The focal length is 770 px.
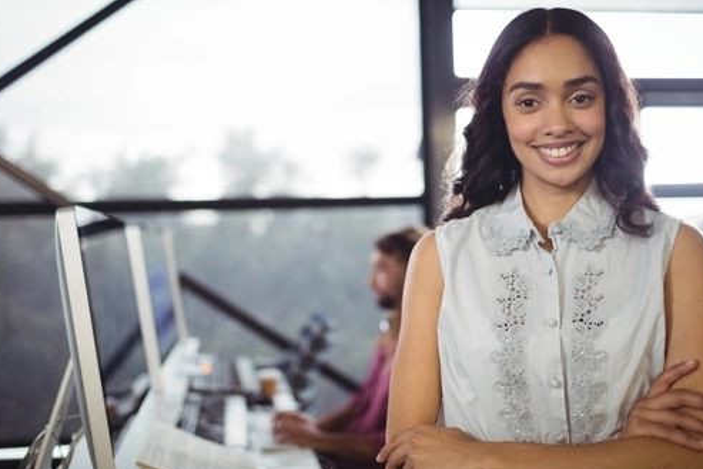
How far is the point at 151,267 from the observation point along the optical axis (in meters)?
2.74

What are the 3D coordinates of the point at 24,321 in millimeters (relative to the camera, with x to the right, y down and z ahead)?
(-1703, 454, 4091)

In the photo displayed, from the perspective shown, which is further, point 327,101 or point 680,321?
point 327,101

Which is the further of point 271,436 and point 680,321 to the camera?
point 271,436

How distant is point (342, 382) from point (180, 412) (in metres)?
2.11

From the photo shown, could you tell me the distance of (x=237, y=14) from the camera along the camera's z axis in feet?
14.2

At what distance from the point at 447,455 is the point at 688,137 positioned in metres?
1.50

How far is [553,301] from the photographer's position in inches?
51.3

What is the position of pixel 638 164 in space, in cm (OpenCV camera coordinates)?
(52, -13, 139)

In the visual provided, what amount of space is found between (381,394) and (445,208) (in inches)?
47.3

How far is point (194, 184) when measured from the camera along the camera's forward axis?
13.9ft

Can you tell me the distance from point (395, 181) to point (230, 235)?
3.25 feet

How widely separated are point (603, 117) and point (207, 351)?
141 inches

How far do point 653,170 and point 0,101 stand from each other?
130 inches

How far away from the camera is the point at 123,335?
2.69m

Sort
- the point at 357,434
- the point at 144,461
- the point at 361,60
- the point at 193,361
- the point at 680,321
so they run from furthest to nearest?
the point at 361,60
the point at 193,361
the point at 357,434
the point at 144,461
the point at 680,321

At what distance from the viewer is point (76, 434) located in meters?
1.72

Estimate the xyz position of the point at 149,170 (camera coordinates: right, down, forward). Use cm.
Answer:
(-110, -35, 424)

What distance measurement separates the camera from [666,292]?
1272 mm

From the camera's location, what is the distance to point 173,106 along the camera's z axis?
4.31 m

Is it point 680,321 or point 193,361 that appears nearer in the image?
point 680,321

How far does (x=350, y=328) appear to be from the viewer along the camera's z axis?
4.59m

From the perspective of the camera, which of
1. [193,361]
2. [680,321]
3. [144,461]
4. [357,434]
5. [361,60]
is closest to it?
[680,321]
